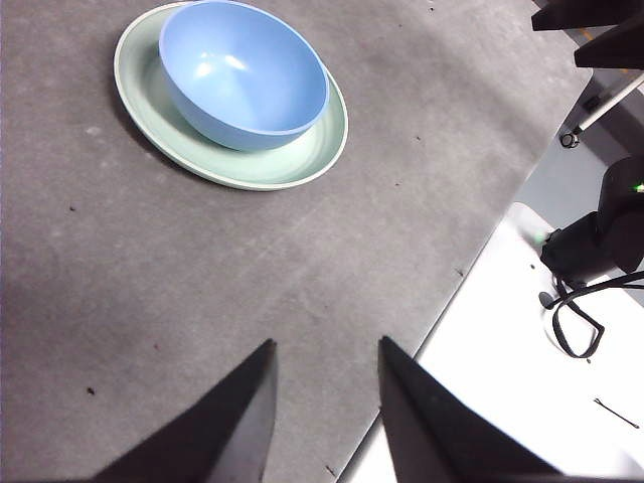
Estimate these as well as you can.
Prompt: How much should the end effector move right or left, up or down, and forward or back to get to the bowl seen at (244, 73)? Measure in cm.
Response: left by 8.0 centimeters; up by 6.8 centimeters; forward by 34.4 centimeters

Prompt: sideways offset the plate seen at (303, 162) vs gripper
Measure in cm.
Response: left by 2.5 centimeters

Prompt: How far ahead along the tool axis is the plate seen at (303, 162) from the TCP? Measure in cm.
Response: 30.7 centimeters

